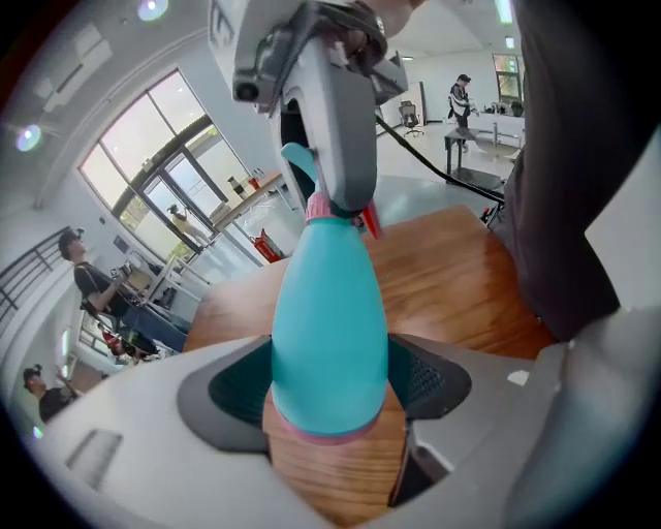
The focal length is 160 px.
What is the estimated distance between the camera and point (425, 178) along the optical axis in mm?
1729

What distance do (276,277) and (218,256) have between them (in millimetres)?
3194

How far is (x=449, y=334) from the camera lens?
18.6 cm

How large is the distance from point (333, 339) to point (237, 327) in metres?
0.410

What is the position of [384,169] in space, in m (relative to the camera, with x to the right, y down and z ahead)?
(0.870, -1.442, 2.221)

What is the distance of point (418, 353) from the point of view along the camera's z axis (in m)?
0.071

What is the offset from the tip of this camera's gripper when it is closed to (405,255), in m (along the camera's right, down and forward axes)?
(0.147, -0.062, 0.194)

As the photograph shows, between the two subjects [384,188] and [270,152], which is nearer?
[384,188]

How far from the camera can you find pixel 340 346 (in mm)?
79

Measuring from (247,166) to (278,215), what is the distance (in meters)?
1.915

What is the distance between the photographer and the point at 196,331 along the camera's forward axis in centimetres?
43.9

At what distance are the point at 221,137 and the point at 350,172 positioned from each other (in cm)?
476.8

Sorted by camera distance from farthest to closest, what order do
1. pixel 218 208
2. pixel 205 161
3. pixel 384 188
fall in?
pixel 205 161 > pixel 384 188 > pixel 218 208

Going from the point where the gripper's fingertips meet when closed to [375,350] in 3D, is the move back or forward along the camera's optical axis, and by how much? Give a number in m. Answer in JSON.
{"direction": "back", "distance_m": 0.025}

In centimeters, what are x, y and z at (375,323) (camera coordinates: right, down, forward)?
(2.8, 3.9, 9.0)

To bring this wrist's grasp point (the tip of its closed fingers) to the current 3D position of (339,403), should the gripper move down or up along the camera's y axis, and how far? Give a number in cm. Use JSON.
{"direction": "down", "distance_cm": 3.2}

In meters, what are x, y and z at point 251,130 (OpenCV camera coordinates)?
(-1.856, -3.059, 2.825)

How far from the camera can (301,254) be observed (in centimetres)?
9.9

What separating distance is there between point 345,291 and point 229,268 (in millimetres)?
2739

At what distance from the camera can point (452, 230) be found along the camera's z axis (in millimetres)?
286

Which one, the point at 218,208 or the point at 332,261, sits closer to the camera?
the point at 332,261

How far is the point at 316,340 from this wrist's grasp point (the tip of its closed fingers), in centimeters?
3.5

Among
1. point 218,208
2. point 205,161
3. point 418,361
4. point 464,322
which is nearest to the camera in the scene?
point 418,361

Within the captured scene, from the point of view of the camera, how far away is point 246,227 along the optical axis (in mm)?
2995

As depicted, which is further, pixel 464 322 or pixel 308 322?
pixel 464 322

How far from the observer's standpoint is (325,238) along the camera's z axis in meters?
0.097
